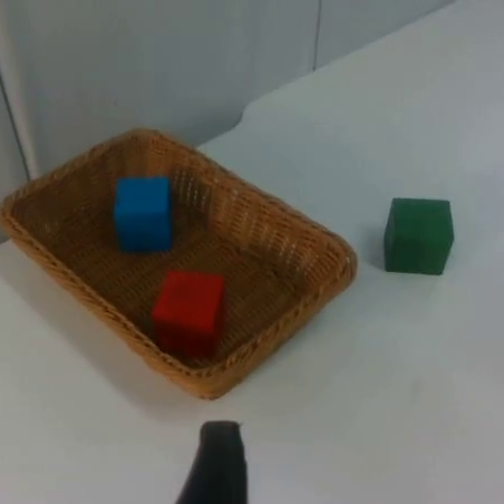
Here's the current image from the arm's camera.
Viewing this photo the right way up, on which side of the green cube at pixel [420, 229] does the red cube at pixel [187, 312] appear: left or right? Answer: Left
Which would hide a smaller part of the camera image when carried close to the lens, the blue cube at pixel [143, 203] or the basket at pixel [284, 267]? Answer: The blue cube
